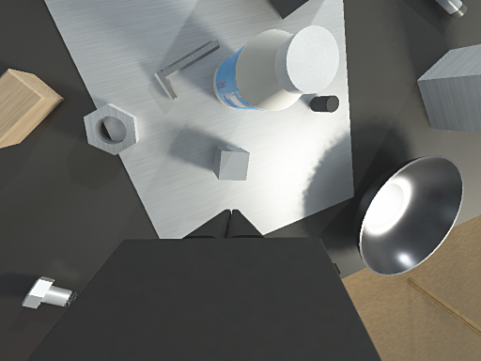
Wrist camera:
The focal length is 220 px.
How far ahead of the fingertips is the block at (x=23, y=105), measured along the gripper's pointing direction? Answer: I'd say 46 mm.
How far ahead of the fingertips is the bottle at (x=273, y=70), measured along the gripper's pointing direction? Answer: I'd say 15 mm.
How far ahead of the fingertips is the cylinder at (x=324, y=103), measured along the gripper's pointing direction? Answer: I'd say 135 mm.
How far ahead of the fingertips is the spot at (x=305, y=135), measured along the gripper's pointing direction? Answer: I'd say 159 mm.
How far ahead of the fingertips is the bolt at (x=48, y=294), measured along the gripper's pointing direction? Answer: I'd say 40 mm.
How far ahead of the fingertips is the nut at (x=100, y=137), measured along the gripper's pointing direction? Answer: I'd say 75 mm.
